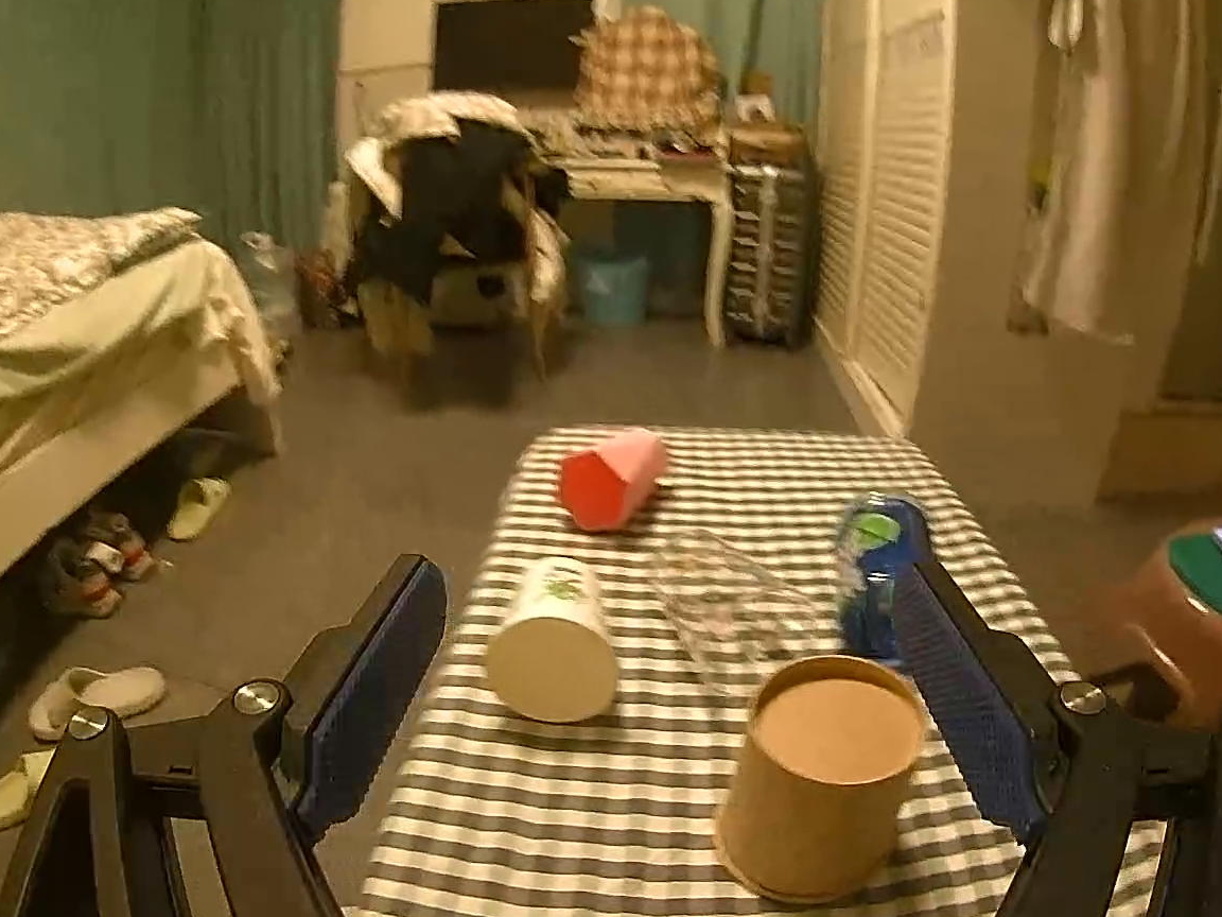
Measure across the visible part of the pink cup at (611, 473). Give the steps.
Physical size: about 6.3 cm
Edge pixels: (597, 443), (632, 517)
Apparent size = sqrt((632 - 597)^2 + (517 - 443)^2) = 82 px
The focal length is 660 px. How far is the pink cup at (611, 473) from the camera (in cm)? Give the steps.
Distance from the camera = focal length * physical size / apparent size = 660 * 6.3 / 82 = 50.7 cm
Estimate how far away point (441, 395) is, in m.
2.02
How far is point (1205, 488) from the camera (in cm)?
147.2
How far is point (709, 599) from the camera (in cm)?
42.3
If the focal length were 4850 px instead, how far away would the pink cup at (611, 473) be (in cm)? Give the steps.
Distance from the camera = focal length * physical size / apparent size = 4850 * 6.3 / 82 = 372.6 cm
